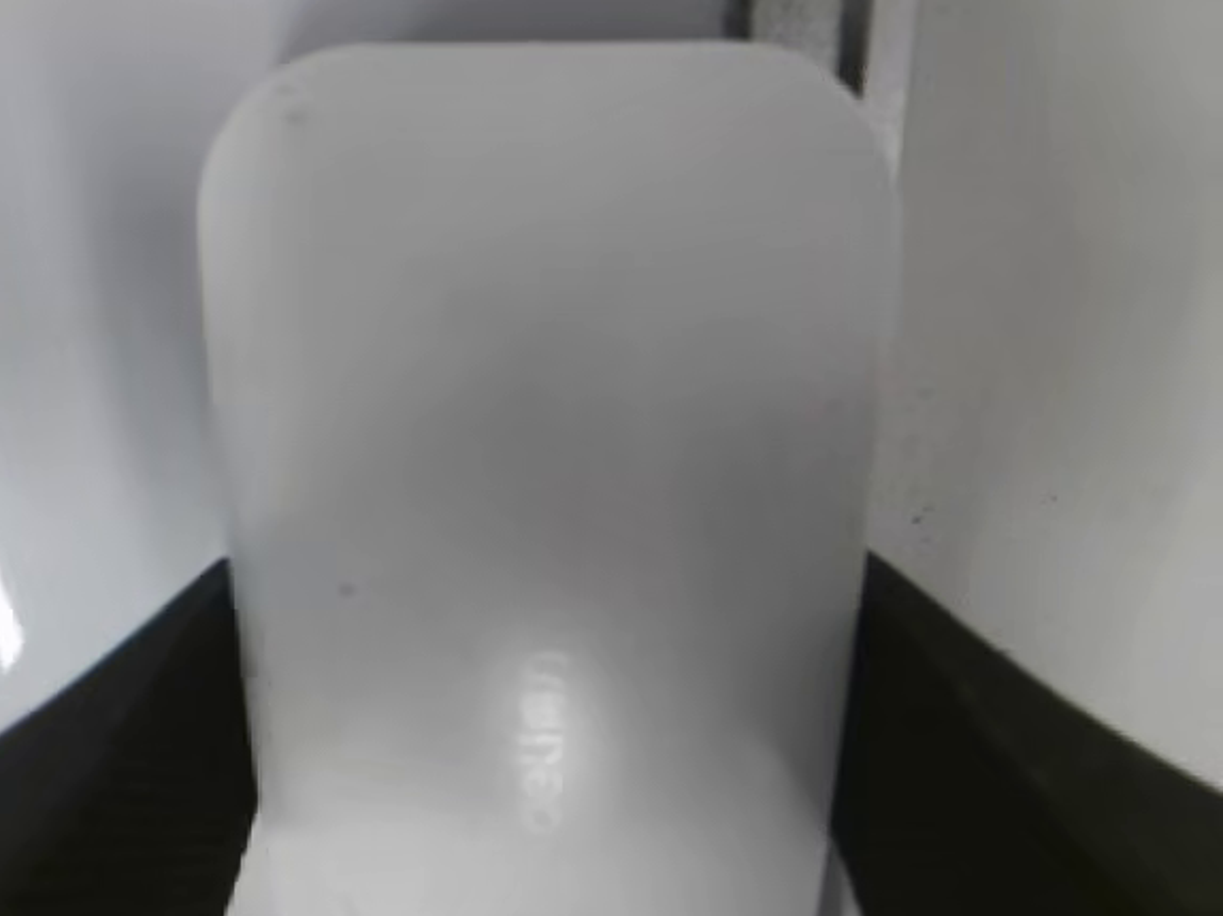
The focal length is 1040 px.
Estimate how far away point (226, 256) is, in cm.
9.0
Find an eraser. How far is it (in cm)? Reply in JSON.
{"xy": [542, 397], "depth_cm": 9.3}
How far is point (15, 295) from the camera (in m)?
0.13
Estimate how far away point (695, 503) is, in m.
0.10
